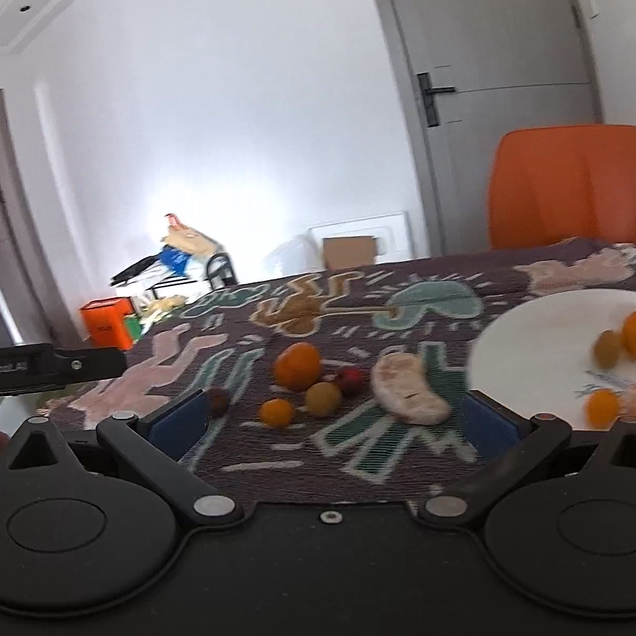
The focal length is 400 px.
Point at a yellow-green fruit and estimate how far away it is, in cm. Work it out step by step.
Pixel: (324, 397)
Endpoints: (304, 399), (342, 399)
Apparent size = 342 − 304 = 38 px
True size ≈ 2.8 cm
Distance from the camera = focal length × true size / apparent size = 400 × 2.8 / 38 = 29.5 cm
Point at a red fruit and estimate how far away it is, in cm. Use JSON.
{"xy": [349, 378], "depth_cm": 30.5}
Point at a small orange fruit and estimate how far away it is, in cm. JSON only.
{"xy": [277, 411], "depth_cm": 28.8}
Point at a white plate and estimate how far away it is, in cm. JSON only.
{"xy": [528, 367], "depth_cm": 26.2}
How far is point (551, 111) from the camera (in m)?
1.34
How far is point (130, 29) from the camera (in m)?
1.58
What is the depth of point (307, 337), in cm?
41.3
